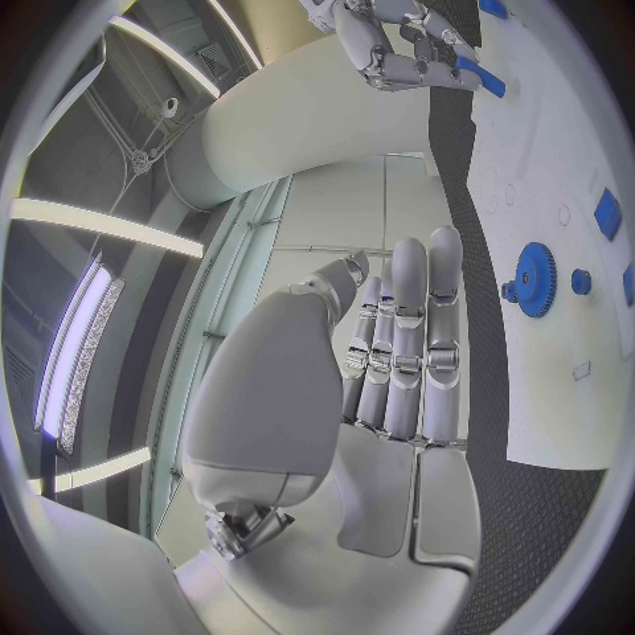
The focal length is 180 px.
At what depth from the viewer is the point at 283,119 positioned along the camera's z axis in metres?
0.817

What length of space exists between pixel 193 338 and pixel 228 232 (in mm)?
1006

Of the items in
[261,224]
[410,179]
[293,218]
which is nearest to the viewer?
[410,179]

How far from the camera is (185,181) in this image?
4.065ft

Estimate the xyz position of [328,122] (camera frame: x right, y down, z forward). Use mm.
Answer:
(48, -901, 794)

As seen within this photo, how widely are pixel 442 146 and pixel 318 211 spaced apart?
1197mm

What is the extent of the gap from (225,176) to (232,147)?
0.906 feet

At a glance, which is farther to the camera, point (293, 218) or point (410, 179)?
point (293, 218)

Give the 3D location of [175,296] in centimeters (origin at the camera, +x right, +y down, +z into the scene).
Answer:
(-145.3, -18.1, 145.7)

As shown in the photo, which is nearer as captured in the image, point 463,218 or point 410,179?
point 463,218

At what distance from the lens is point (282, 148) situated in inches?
38.85

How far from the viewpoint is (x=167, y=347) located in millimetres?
1304

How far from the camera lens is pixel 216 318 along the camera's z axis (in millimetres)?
1741

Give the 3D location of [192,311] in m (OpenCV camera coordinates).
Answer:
(-1.299, -0.065, 1.562)

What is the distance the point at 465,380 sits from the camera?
0.752m

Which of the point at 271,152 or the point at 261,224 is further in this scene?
the point at 261,224

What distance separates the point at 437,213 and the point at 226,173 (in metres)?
1.662

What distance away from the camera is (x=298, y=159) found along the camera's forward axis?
1.043 meters

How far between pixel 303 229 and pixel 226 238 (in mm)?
996

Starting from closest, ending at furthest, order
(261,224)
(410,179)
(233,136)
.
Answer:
(233,136)
(410,179)
(261,224)

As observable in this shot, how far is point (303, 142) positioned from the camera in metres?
0.929

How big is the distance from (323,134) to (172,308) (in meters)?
1.763

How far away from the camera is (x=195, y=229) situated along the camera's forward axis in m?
1.571
